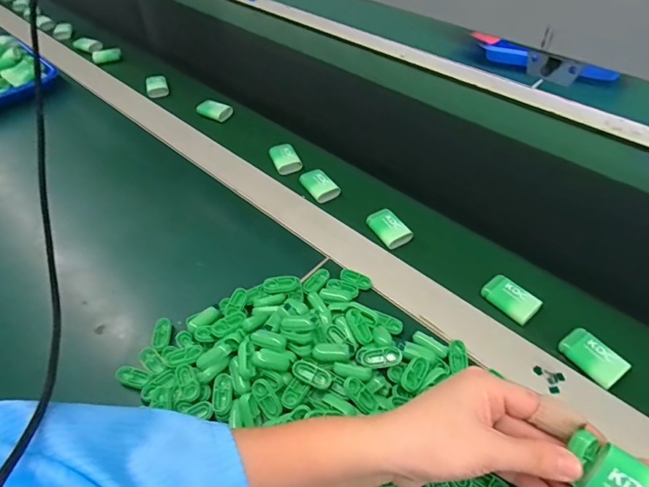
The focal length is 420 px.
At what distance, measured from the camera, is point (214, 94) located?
0.756m

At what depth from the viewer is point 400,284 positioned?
79.3cm

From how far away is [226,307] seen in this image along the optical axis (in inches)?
16.36

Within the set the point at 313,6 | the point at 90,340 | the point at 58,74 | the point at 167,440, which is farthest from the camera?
the point at 313,6

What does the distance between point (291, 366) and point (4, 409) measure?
0.199 metres

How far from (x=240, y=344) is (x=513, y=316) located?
26.5cm

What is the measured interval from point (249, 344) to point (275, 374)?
0.035 m

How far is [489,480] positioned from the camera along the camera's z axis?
0.318 m

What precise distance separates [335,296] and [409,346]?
0.093 m

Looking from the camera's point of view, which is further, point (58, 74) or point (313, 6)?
point (313, 6)

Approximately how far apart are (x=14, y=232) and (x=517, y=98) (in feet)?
2.643

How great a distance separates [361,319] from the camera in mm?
396

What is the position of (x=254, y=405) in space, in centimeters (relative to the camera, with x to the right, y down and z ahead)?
(-5.9, 13.6, 35.5)

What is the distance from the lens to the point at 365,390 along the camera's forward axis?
1.148ft

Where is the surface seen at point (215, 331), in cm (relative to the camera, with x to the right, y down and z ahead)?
(-10.1, 8.2, 39.2)

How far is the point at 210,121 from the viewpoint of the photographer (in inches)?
27.48

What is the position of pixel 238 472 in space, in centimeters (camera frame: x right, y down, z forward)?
(-5.3, 14.2, 26.2)

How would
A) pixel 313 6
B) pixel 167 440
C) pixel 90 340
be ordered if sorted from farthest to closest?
pixel 313 6, pixel 90 340, pixel 167 440

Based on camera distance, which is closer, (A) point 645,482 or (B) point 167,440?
(A) point 645,482

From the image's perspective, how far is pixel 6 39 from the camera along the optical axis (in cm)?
80.3

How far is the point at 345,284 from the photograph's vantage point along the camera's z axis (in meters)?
0.442

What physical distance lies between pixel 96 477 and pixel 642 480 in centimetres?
30.4

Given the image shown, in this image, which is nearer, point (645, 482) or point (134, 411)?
point (645, 482)
